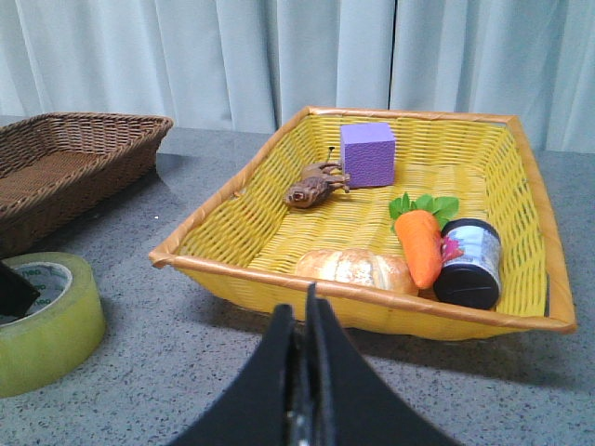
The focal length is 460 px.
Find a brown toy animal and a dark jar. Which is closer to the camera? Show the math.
Brown toy animal: at (317, 185), depth ≈ 51.9 cm
Dark jar: at (468, 282), depth ≈ 34.5 cm
Comparison: 34.5 < 51.9
Closer to the camera: dark jar
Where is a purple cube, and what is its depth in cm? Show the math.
Location: (368, 146)
Edge pixels: (366, 124), (371, 186)
Apparent size = √((371 - 366)² + (186 - 124)²) = 62 px
True size ≈ 7.9 cm
Depth = focal length × true size / apparent size = 460 × 7.9 / 62 = 58.6 cm
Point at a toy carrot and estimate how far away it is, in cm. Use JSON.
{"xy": [420, 218], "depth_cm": 40.6}
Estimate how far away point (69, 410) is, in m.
0.305
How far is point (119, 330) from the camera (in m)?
0.372
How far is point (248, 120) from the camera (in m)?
0.817
